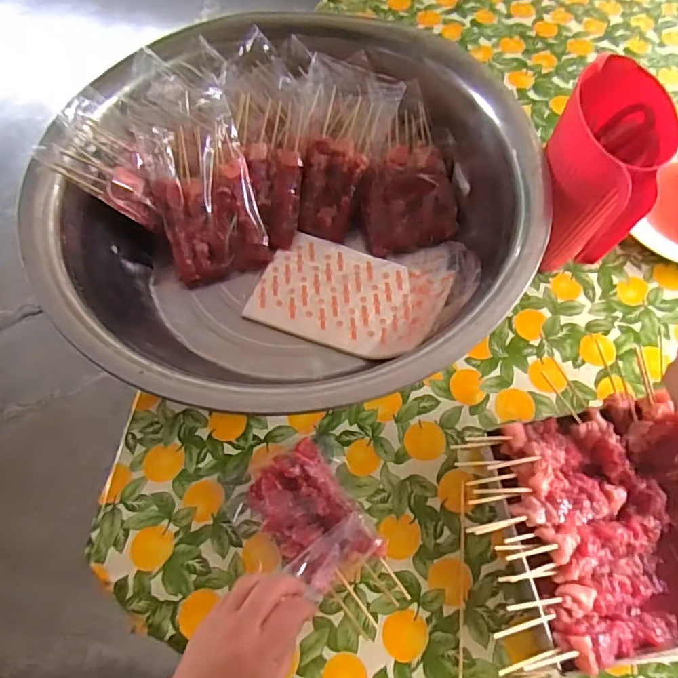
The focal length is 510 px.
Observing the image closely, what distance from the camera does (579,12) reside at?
0.969 m

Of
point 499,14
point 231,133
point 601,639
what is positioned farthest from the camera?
point 499,14

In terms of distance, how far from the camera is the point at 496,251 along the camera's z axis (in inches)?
23.34

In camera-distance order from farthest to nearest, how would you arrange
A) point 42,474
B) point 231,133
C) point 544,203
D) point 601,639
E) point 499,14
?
1. point 42,474
2. point 499,14
3. point 231,133
4. point 544,203
5. point 601,639

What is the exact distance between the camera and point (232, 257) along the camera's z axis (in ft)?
2.293

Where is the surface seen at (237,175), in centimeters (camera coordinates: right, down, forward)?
(-13.7, -22.2, 68.5)

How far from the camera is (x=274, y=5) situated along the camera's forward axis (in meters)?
2.041

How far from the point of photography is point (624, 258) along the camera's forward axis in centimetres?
71.6

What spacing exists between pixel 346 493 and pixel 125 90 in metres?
0.594

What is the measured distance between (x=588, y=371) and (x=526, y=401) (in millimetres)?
93

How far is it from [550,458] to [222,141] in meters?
0.564

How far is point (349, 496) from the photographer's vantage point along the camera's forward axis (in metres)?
0.564

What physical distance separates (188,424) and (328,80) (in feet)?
1.657

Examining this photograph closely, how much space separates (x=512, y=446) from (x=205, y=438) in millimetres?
354

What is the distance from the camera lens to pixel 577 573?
1.631ft

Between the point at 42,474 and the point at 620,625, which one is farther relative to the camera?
the point at 42,474

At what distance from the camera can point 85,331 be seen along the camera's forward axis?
494 millimetres

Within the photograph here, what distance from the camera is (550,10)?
974 millimetres

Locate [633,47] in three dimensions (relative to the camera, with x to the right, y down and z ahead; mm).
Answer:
(537, -531, 920)

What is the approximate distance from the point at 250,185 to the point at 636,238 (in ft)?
1.793

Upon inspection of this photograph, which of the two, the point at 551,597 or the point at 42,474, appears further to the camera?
the point at 42,474

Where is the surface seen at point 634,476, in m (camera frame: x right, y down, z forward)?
(0.317, 0.148, 0.541)

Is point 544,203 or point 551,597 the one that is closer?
point 551,597
